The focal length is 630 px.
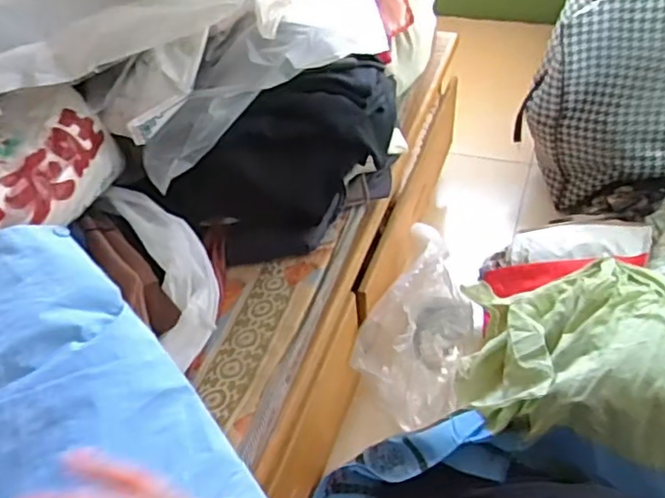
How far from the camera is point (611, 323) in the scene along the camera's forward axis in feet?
3.479

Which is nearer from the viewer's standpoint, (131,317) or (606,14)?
(131,317)

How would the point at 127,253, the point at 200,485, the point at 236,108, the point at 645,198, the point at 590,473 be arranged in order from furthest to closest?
the point at 645,198 → the point at 590,473 → the point at 236,108 → the point at 127,253 → the point at 200,485

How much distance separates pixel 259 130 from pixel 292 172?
7.7 cm

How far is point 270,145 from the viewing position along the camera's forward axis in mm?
920

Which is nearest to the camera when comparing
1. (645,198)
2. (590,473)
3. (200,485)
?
(200,485)

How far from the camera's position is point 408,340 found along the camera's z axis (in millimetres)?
1052

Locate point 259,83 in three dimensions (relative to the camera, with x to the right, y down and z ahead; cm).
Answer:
(-9.8, -22.0, 82.8)

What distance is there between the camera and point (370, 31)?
801 millimetres

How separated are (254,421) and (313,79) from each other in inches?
18.33

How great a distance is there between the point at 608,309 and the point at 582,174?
1.704 ft

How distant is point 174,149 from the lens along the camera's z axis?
0.839m

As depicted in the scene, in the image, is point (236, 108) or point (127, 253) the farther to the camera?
point (236, 108)

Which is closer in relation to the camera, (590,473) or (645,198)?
(590,473)

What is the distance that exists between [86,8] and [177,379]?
46.6 cm

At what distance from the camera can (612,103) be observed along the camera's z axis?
1394 millimetres

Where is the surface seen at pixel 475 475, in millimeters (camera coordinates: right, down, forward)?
(247, 392, 1101)

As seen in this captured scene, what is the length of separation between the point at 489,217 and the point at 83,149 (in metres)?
1.303

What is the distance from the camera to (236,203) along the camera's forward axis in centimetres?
96.9

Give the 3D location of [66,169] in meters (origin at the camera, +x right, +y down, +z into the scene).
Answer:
(-0.310, -0.093, 0.728)

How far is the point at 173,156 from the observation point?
0.842 meters

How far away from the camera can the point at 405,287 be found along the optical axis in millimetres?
1128

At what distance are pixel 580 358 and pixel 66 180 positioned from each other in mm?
836
